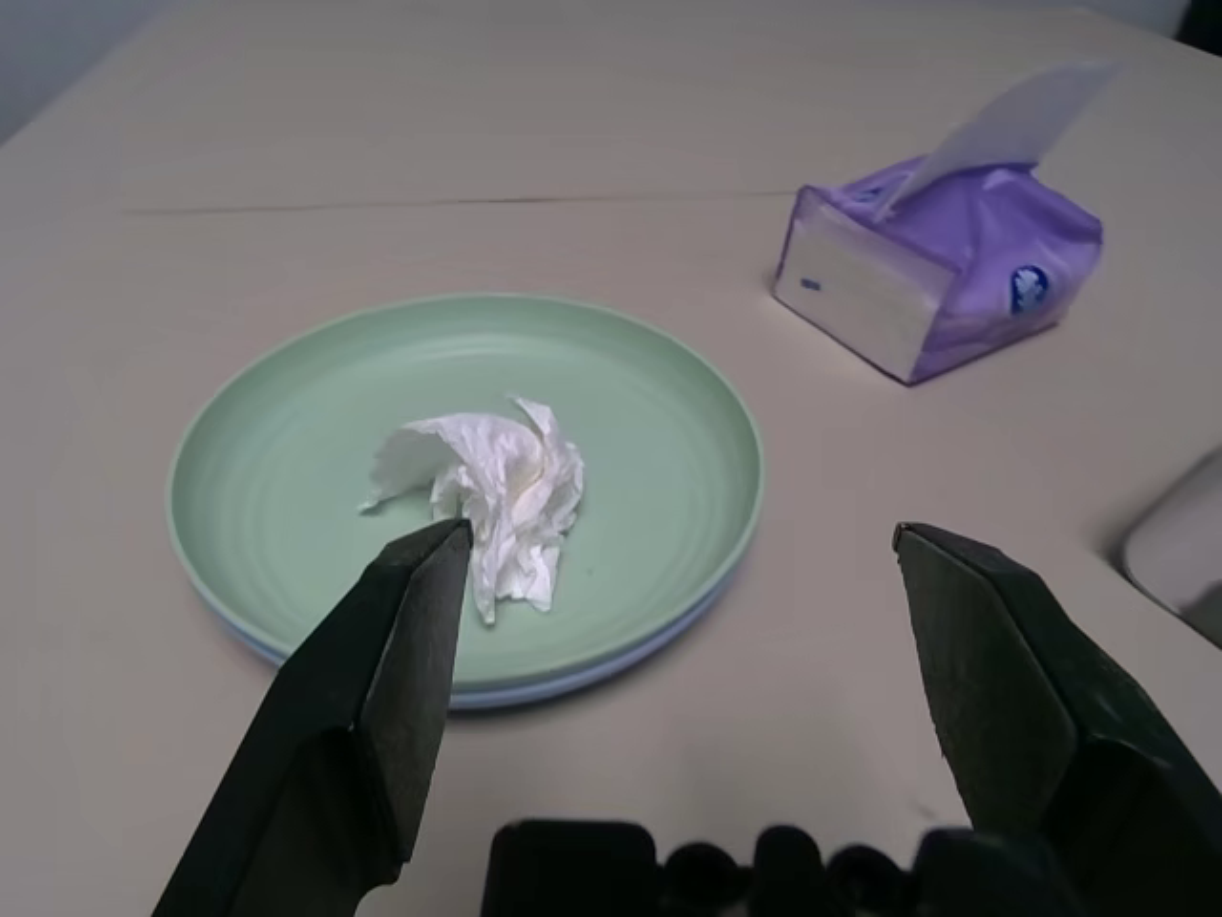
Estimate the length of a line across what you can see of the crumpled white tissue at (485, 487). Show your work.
Physical size ~ 5.9 cm
Edges: (411, 420), (562, 557)
Size in pixels = sqrt((562 - 411)**2 + (557 - 420)**2) = 204 px
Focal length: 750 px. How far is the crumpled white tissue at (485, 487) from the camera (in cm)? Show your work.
Depth = focal length * physical size / size in pixels = 750 * 5.9 / 204 = 21.7 cm
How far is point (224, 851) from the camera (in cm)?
6.2
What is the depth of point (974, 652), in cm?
9.4
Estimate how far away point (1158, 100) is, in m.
0.700
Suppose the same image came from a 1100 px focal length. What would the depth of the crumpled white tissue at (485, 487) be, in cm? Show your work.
Depth = focal length * physical size / size in pixels = 1100 * 5.9 / 204 = 31.8 cm
